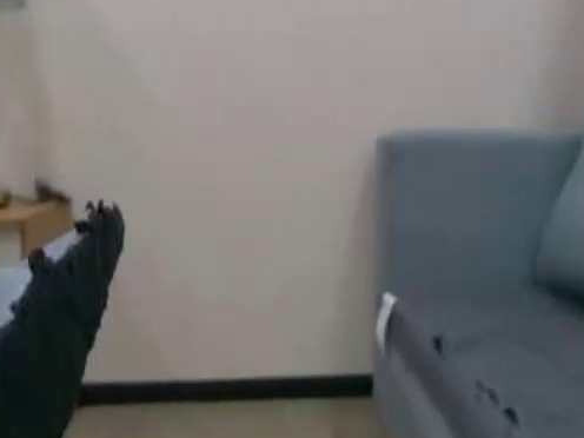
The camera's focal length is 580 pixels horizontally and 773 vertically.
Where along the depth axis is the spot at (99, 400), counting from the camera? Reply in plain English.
Approximately 1.59 m.
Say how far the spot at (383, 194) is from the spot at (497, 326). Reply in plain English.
0.48 m
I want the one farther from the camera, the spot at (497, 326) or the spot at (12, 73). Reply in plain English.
The spot at (12, 73) sits farther back.
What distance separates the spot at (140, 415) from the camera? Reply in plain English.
1.54 m from the camera.
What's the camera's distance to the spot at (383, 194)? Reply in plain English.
It's roughly 1.47 m from the lens.
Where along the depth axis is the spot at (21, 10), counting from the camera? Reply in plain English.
1.51 m, roughly.
